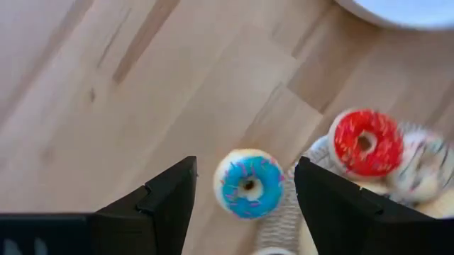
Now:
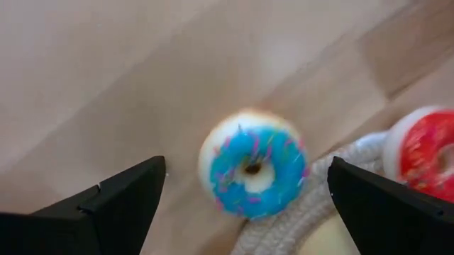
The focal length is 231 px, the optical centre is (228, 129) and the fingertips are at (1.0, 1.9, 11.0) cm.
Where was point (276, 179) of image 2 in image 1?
[264, 187]
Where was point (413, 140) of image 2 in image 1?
[339, 135]
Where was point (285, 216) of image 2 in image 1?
[282, 211]
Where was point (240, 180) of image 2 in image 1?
[243, 195]
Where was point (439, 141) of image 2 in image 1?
[353, 132]
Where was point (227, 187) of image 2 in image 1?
[236, 202]
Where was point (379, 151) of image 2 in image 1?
[326, 149]
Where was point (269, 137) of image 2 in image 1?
[250, 163]
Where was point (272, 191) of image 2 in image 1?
[264, 196]
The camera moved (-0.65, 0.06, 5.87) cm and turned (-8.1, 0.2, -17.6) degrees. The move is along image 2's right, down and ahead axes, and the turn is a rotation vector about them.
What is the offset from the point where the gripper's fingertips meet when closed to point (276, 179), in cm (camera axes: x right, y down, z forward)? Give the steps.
Match in image 1: (264, 187)
Lens distortion: small
With the camera's turn undone = (264, 187) rotated by (8.1, -0.2, 17.6) degrees = (248, 161)
Parallax in x = 248 − 276 = -28 px
Pixels from centre = 248 − 228 = 20 px
Depth = (focal length × move right − pixels from centre × move ahead) ÷ parallax = (231 × (-0.65) − 20 × 5.87) ÷ (-28) = (-150.15 − 117.4) ÷ (-28) = -267.55 ÷ (-28) = 9.6 cm
Right of the camera = (x − centre x) × depth ÷ focal length = (276 − 228) × 9.6 ÷ 231 = 2.0 cm
Down from the camera = (y − centre y) × depth ÷ focal length = (179 − 129) × 9.6 ÷ 231 = 2.1 cm
Offset = (right, down, depth) − fingertips = (2.0, 2.1, 9.6) − (1.0, 1.9, 11.0) = (1.0, 0.2, -1.4) cm
Between the fingers? yes
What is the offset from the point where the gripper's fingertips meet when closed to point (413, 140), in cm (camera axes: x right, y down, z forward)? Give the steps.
Match in image 1: (339, 135)
Lens distortion: small
With the camera's turn undone = (339, 135) rotated by (8.1, -0.2, 17.6) degrees = (336, 136)
Parallax in x = 336 − 413 = -77 px
Pixels from centre = 336 − 228 = 108 px
Depth = (focal length × move right − pixels from centre × move ahead) ÷ parallax = (231 × (-0.65) − 108 × 5.87) ÷ (-77) = (-150.15 − 633.96) ÷ (-77) = -784.11 ÷ (-77) = 10.2 cm
Right of the camera = (x − centre x) × depth ÷ focal length = (413 − 228) × 10.2 ÷ 231 = 8.2 cm
Down from the camera = (y − centre y) × depth ÷ focal length = (140 − 129) × 10.2 ÷ 231 = 0.5 cm
Offset = (right, down, depth) − fingertips = (8.2, 0.5, 10.2) − (1.0, 1.9, 11.0) = (7.2, -1.4, -0.8) cm
Between the fingers? no
